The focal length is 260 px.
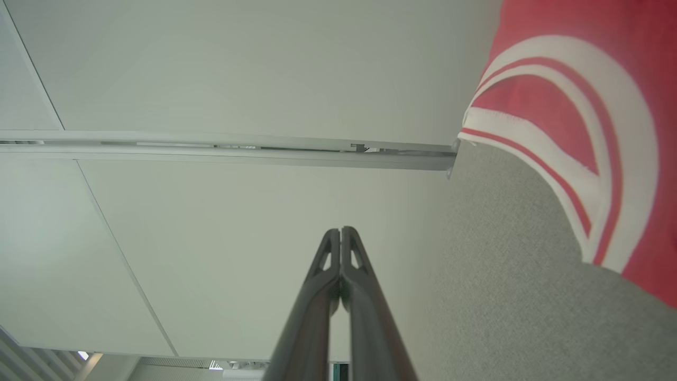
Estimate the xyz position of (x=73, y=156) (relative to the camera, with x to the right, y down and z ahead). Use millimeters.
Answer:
(-752, -148, 710)

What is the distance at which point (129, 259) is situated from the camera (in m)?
0.91

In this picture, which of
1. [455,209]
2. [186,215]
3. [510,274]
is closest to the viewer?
[510,274]

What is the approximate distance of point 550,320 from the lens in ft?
0.58

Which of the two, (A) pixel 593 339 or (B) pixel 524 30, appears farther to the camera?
(A) pixel 593 339

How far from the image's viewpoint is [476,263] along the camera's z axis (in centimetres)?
27.9

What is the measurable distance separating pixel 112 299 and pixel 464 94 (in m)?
1.43

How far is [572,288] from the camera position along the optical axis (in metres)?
0.16

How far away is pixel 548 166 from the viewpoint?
0.13 m

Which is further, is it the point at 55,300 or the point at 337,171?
the point at 55,300

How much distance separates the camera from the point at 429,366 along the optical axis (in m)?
0.40

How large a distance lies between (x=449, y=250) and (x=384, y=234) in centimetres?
43.6

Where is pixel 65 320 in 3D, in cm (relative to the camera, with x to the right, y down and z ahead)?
(-125.7, 52.1, 113.5)

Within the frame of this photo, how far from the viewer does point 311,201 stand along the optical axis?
2.473 feet

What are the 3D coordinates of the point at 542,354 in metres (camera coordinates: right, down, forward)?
(0.149, 0.107, 0.183)

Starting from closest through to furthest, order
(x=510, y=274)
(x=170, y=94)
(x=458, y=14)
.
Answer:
1. (x=510, y=274)
2. (x=458, y=14)
3. (x=170, y=94)

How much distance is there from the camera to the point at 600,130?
0.321ft

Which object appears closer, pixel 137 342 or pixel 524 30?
pixel 524 30

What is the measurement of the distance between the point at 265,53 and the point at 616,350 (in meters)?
0.68

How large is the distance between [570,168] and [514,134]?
3.9cm

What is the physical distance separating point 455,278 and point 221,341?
1.16 meters

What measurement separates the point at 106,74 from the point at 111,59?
44 mm

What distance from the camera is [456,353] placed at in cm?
31.0
